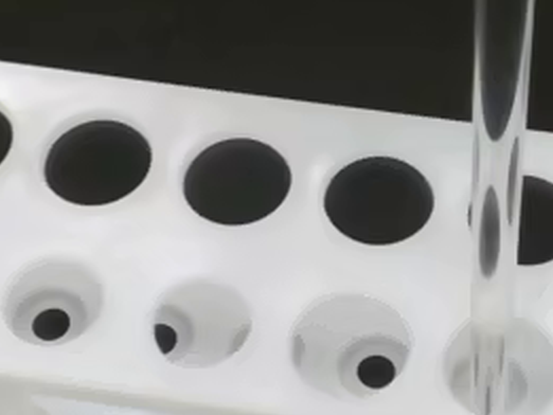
So is the spot at pixel 365,339 further from the camera than 500 millimeters, would you say?
(A) Yes
(B) No
Answer: (B) No
What's the distance from my viewpoint to the spot at pixel 299,407?
(A) 236 millimeters
(B) 1404 millimeters
(C) 775 millimeters
(D) 427 millimeters
Answer: (A) 236 millimeters
What distance is the spot at pixel 208,128 from the camera at?
(A) 887 millimeters
(B) 268 millimeters
(C) 1612 millimeters
(D) 488 millimeters
Answer: (B) 268 millimeters
Looking at this photo, what's the depth of the spot at pixel 174,125?
(A) 186 millimeters
(B) 128 millimeters
(C) 88 millimeters
(D) 269 millimeters
Answer: (D) 269 millimeters
If I'm looking through this camera, how far away is the spot at pixel 541,189?
(A) 267 millimeters
(B) 398 millimeters
Answer: (A) 267 millimeters
